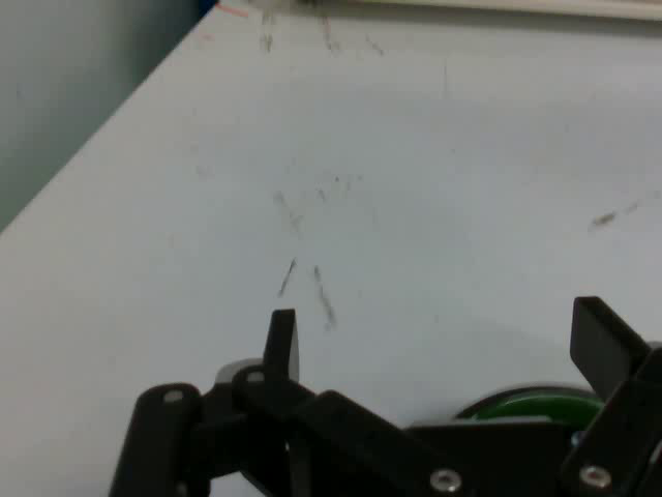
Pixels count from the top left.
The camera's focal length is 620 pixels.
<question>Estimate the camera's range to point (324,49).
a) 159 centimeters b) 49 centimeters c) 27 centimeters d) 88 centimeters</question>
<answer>b) 49 centimeters</answer>
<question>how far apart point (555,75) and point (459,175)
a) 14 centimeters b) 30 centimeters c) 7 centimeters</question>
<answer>a) 14 centimeters</answer>
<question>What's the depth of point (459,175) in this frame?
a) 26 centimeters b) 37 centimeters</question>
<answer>b) 37 centimeters</answer>
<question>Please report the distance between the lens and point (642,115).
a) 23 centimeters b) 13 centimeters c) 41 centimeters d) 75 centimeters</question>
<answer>c) 41 centimeters</answer>
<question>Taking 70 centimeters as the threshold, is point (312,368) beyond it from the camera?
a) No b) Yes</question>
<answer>a) No</answer>
